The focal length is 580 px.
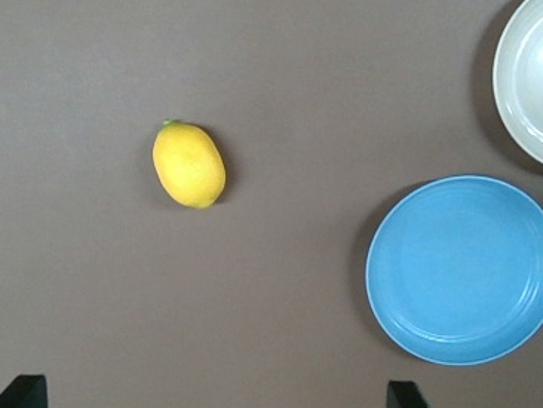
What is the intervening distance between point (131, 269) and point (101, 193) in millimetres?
87

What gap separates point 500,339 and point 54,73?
53.9 centimetres

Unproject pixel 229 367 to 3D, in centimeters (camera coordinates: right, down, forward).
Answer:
(-4.7, 17.8, 62.9)

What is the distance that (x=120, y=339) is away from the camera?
2.050 feet

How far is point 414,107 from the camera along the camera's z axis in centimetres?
58.5

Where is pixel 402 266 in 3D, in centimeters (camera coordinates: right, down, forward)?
(13.6, 6.5, 60.3)

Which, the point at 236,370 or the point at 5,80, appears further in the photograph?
the point at 236,370

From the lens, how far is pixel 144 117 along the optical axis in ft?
1.928

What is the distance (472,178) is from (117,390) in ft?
1.441

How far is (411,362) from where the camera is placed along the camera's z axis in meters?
0.627

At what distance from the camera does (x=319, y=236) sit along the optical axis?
60.6cm

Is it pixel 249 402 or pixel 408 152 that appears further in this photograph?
pixel 249 402

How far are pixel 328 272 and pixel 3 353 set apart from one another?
1.210ft

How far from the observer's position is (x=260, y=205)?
601 mm

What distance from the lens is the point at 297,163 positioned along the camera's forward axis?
595mm

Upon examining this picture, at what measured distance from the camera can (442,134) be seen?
0.589 metres

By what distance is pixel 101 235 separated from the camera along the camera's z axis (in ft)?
1.990

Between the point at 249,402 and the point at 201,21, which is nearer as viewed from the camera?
the point at 201,21

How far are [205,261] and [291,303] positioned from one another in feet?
0.334

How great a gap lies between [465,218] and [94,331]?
16.21 inches

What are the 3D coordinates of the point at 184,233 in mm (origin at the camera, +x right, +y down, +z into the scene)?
(-92, 31, 607)
